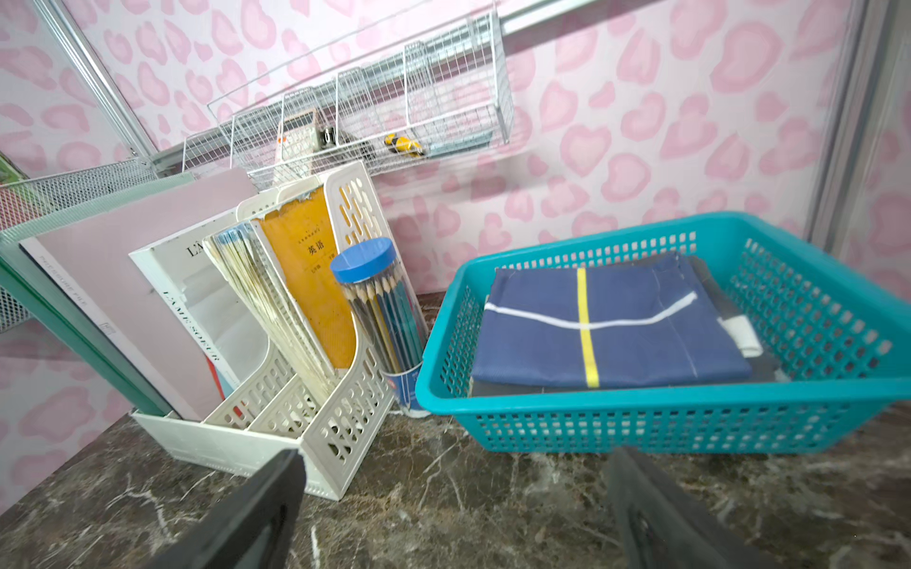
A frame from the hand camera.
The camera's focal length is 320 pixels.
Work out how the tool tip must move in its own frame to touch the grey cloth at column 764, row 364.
right by 0.229 meters, down by 0.065 meters, forward by 0.125 meters
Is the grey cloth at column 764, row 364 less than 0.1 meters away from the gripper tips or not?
nope
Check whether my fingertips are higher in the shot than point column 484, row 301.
nope
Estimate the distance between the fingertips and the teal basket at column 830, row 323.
0.349 meters
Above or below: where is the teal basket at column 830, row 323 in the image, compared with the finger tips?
above
